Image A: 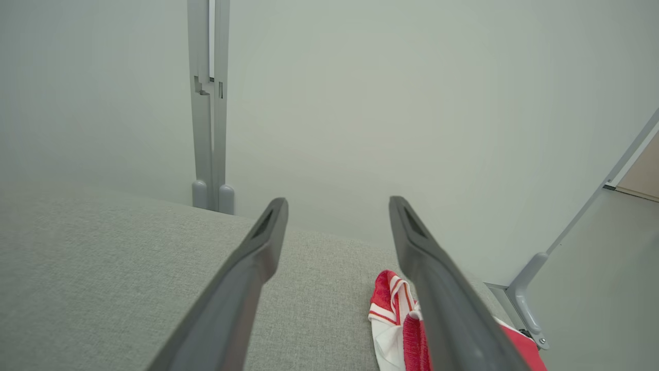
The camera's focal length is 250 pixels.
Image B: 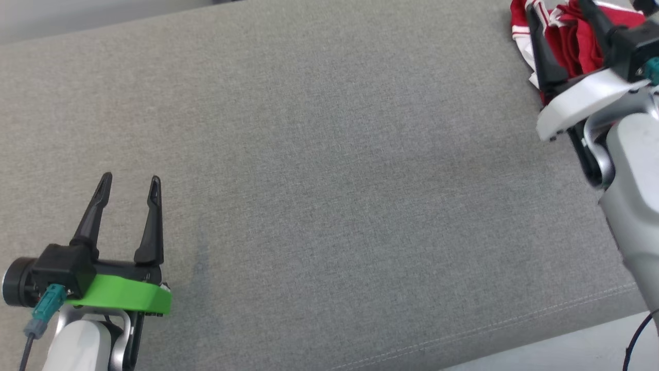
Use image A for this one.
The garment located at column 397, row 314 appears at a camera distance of 28 centimetres.
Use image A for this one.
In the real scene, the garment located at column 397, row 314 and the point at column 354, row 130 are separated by 41 centimetres, point to point.
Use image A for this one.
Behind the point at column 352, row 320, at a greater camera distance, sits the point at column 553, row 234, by 42 centimetres.
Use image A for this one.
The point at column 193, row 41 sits 52 centimetres from the camera.
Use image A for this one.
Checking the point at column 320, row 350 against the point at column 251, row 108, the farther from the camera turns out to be the point at column 251, row 108.
